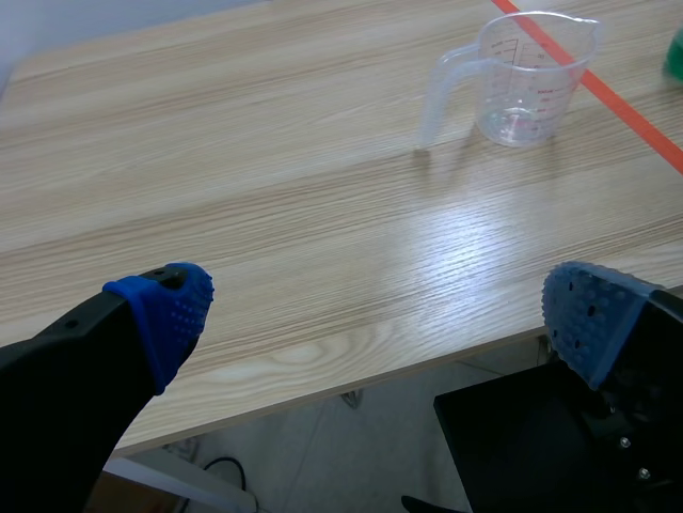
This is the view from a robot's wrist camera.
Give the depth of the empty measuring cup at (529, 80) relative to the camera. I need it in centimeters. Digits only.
31.8

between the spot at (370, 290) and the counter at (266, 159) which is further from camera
counter at (266, 159)

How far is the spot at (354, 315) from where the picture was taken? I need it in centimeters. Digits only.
30.1

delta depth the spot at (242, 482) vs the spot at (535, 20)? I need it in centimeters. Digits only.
56.3

